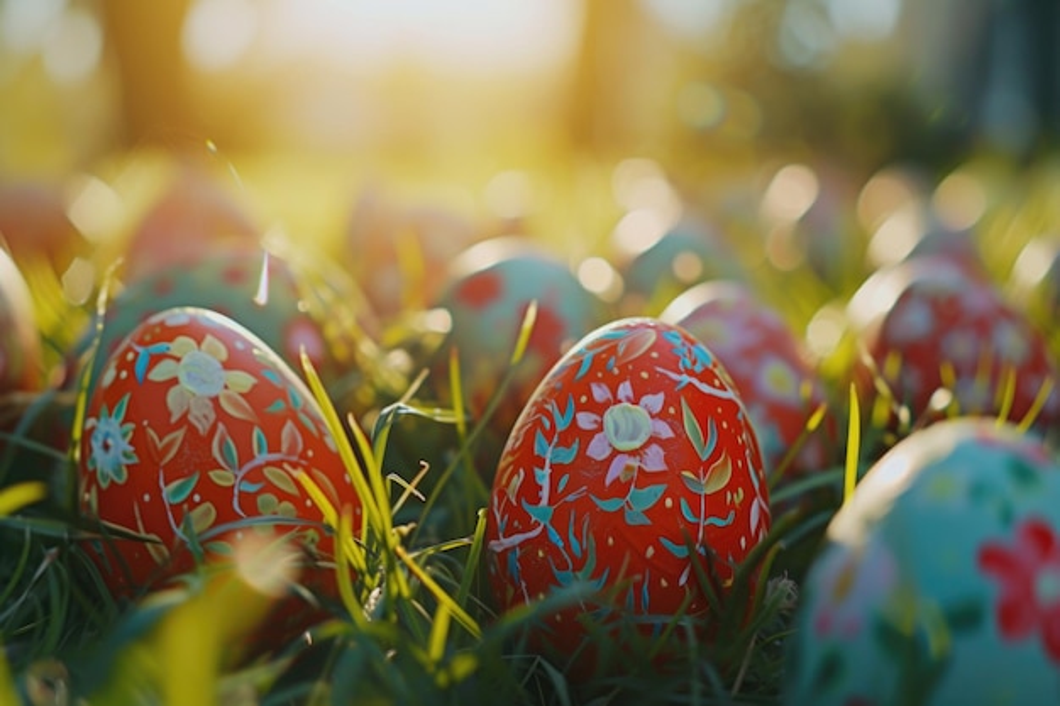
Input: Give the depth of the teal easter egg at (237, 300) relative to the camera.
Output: 37.6 centimeters
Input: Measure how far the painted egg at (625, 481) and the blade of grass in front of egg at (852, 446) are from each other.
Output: 3.7 centimeters
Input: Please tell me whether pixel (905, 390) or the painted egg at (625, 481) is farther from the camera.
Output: Pixel (905, 390)
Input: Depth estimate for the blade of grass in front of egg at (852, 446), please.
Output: 29.0 centimeters
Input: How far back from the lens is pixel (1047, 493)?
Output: 25.1 centimeters
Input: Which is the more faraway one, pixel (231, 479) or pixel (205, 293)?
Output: Pixel (205, 293)
